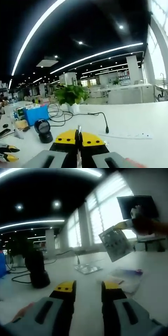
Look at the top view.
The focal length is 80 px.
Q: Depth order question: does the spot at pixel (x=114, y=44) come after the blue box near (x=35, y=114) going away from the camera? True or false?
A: True.
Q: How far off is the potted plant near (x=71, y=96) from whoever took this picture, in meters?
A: 0.839 meters.
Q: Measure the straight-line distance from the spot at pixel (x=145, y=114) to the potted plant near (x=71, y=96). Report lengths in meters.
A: 0.699 meters.
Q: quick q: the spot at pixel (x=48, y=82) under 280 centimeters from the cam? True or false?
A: False.
